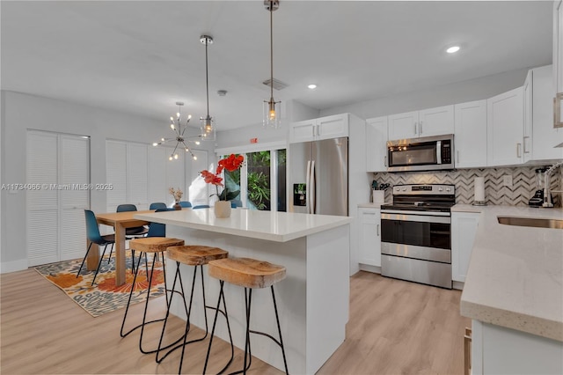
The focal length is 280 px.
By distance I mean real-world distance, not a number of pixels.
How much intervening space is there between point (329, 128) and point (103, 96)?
3.48 m

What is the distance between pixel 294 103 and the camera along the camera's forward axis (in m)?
4.42

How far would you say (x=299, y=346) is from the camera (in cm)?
173

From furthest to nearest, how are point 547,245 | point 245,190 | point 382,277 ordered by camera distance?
point 245,190 > point 382,277 > point 547,245

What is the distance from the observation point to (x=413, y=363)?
1.86 m

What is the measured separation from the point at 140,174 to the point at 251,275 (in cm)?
489

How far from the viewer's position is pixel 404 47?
2.76 metres

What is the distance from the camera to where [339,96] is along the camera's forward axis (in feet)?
13.8

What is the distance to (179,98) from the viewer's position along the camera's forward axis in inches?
170

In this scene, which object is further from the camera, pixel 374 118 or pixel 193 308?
pixel 374 118

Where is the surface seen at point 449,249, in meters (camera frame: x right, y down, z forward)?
(1.94, 0.72, 3.18)

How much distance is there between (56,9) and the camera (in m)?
2.18

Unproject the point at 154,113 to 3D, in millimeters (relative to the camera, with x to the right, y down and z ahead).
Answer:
(-2390, -1397, 5172)

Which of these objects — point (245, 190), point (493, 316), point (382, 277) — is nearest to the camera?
point (493, 316)

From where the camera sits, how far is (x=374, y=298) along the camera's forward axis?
292 centimetres

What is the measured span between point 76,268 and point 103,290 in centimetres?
133

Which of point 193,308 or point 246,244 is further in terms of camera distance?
point 193,308

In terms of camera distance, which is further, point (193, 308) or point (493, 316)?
point (193, 308)

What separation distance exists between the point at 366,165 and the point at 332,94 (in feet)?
3.86

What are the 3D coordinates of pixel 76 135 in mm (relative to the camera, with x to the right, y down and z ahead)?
(-3459, -885, 4652)

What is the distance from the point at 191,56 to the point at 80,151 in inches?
124

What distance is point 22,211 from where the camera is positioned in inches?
161

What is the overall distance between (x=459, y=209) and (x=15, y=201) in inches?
236
